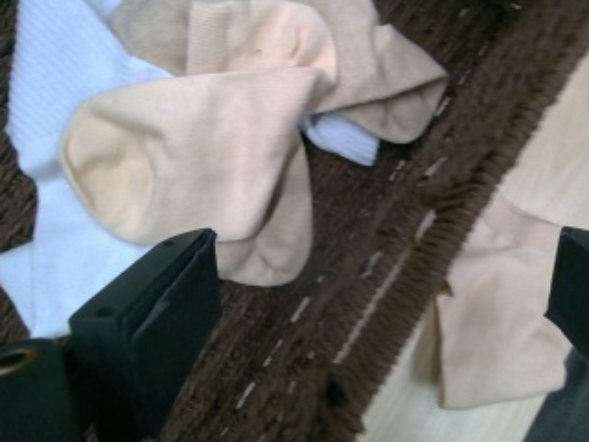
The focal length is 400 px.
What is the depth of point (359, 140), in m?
0.219
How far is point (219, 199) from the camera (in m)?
0.191
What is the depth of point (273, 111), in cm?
18.6
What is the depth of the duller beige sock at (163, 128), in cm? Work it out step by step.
Real size: about 10.5 cm
Endpoints: (74, 116), (300, 147)
Apparent size = sqrt((300 - 74)^2 + (147 - 116)^2) = 228 px
Depth = focal length * real size / apparent size = 400 * 10.5 / 228 = 18.4 cm
